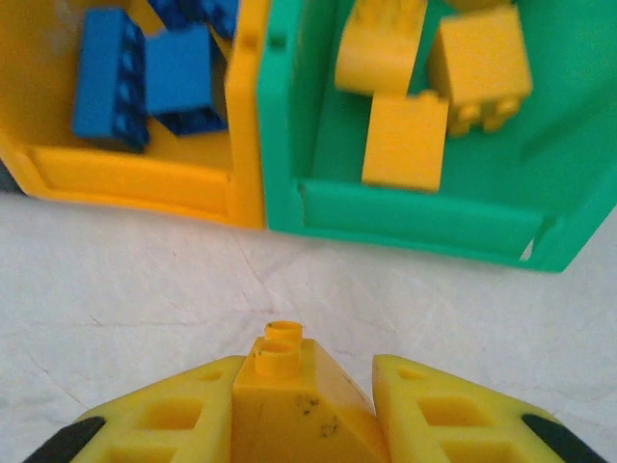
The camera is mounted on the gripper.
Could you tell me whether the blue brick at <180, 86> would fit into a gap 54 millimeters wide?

Yes

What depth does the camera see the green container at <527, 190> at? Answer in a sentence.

Relative to the camera, the green container at <527, 190> sits at a depth of 16.6 centimeters.

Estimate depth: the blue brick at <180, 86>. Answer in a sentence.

From the lens, the blue brick at <180, 86> is about 17.3 centimeters away.

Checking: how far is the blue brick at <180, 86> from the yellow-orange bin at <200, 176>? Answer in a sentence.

The estimated distance from the yellow-orange bin at <200, 176> to the blue brick at <180, 86> is 4.9 centimeters.

